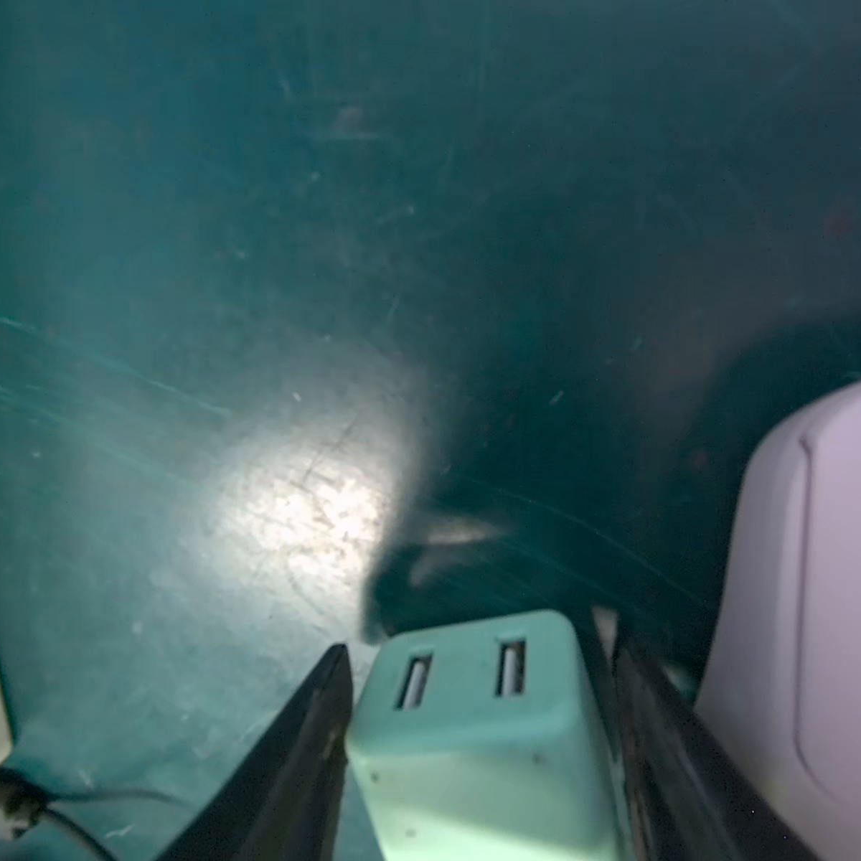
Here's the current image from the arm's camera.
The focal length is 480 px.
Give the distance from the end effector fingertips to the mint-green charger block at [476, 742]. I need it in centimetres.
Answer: 2.5 cm
